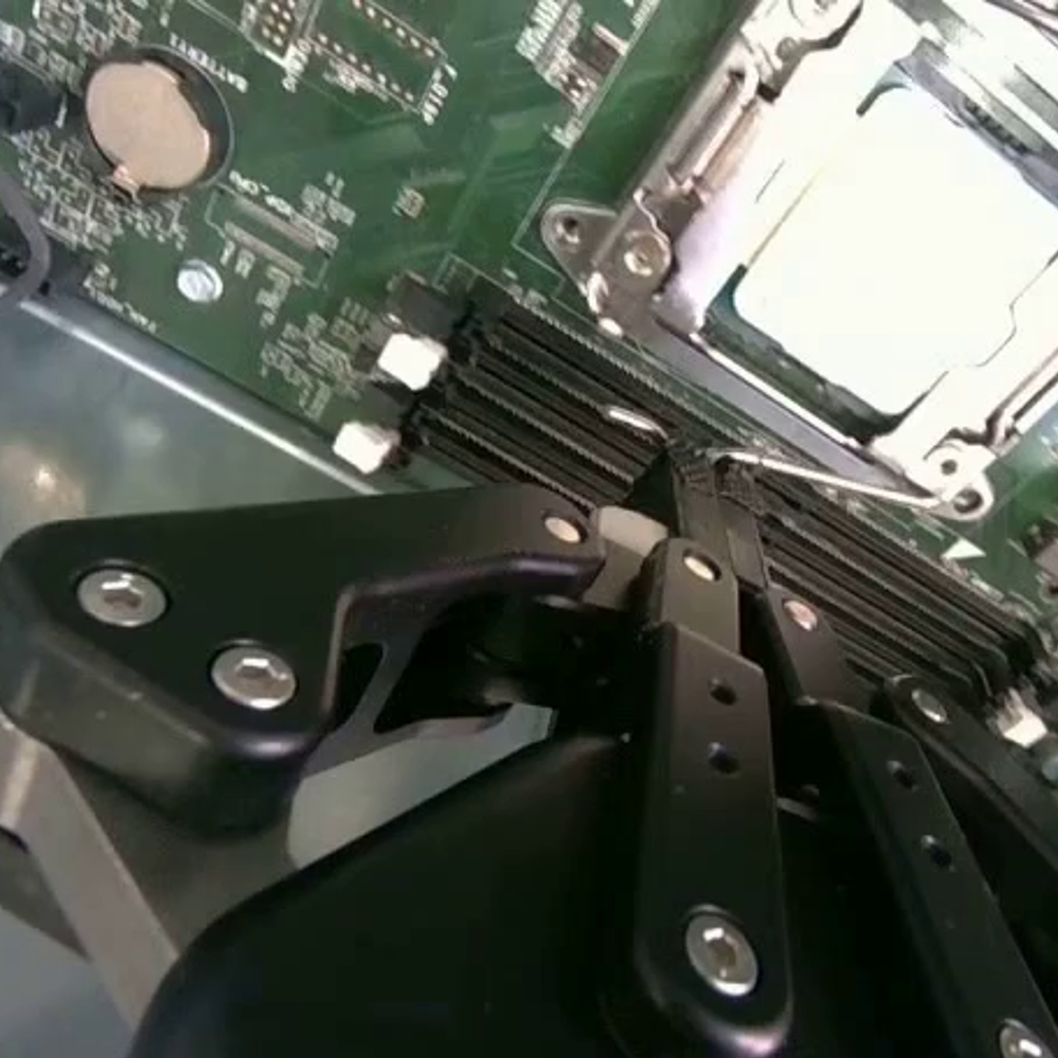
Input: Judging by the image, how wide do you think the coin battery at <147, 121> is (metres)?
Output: 0.023
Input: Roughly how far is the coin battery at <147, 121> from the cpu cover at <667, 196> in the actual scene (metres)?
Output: 0.085
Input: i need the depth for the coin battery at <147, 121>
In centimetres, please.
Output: 14.7
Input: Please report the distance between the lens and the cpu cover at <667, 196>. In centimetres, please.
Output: 14.9
